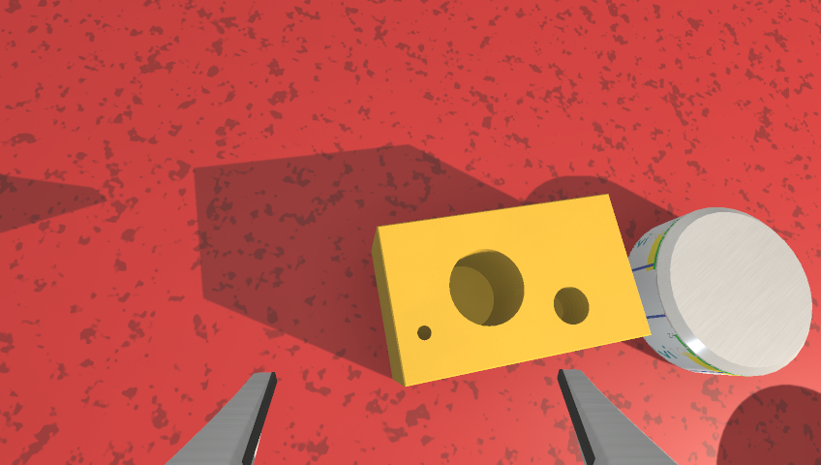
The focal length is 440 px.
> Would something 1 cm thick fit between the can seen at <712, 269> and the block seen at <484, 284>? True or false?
true
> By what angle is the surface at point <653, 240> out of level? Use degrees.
90°
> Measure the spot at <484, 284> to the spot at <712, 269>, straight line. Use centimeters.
11 cm
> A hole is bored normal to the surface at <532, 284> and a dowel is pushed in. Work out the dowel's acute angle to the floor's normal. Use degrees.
0°
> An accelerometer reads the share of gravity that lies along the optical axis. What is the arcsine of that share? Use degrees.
73°
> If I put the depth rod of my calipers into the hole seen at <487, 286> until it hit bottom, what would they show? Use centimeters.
4 cm
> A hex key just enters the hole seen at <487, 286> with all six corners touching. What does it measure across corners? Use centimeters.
3 cm
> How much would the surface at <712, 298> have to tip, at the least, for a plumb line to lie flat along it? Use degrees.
90°
